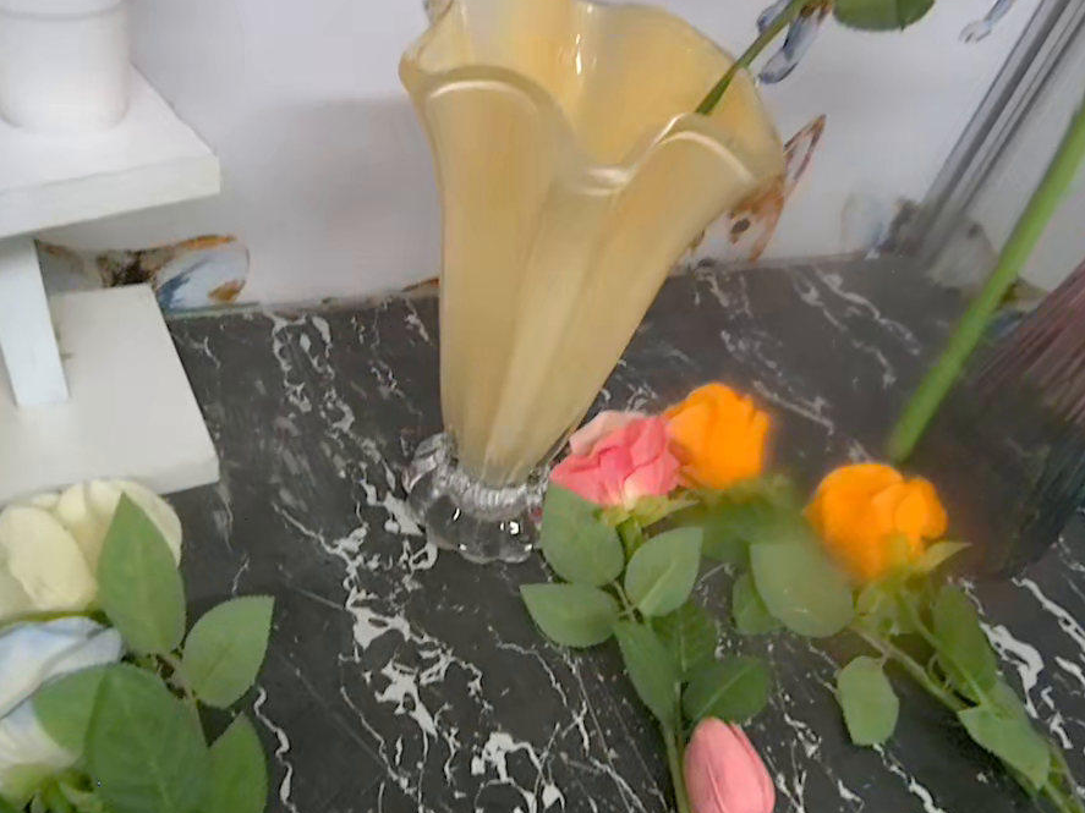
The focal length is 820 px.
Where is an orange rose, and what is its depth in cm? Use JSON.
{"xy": [880, 515], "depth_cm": 44.4}
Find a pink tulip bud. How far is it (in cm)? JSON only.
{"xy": [733, 795], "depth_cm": 34.2}
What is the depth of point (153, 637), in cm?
32.8
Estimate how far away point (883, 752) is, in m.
0.41
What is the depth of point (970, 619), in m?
0.42
